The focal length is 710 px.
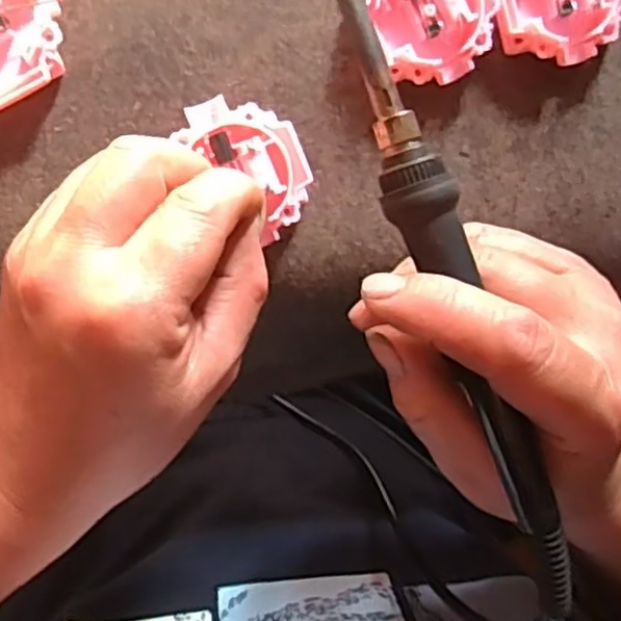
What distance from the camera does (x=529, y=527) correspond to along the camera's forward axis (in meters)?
0.224

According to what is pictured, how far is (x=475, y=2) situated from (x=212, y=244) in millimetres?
142

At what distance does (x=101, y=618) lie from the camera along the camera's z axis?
32.1 centimetres

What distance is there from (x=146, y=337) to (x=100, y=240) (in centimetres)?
3.3

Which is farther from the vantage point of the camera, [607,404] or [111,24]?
[111,24]

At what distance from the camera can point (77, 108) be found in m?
0.253

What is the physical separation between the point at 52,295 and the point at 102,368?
2.5 centimetres

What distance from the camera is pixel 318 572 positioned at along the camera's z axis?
344mm

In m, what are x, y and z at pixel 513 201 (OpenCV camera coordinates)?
(0.079, -0.045, 0.284)

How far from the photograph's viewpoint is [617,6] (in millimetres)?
269

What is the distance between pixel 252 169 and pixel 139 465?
10.8 centimetres

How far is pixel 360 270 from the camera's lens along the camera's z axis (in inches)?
11.01

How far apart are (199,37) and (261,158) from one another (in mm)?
53

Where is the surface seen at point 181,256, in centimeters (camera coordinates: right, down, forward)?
(-3.8, -1.7, 20.1)

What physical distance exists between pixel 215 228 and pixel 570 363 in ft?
0.348

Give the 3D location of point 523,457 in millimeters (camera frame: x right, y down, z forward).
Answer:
(62, 42, 221)

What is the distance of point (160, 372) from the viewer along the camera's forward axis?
205 millimetres

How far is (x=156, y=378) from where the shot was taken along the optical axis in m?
0.205

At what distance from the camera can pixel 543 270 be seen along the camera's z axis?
23.0cm
